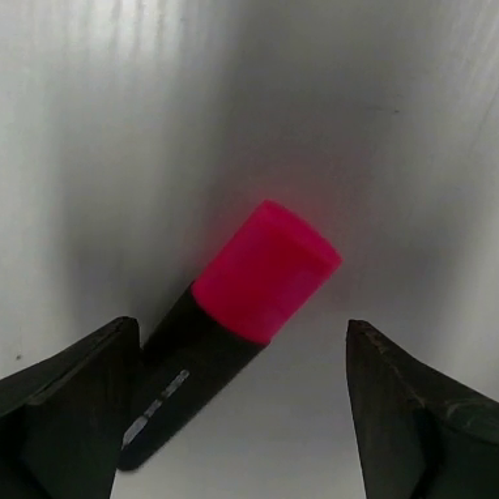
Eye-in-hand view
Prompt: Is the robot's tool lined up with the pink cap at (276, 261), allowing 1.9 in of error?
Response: yes

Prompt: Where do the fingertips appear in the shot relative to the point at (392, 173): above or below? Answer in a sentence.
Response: The fingertips appear below the point at (392, 173) in the shot.

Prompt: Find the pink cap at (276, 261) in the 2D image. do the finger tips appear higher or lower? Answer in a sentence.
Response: In the 2D image, the finger tips appear lower than the pink cap at (276, 261).

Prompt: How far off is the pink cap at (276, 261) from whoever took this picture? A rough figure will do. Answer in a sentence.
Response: The depth at the pink cap at (276, 261) is 5 in.

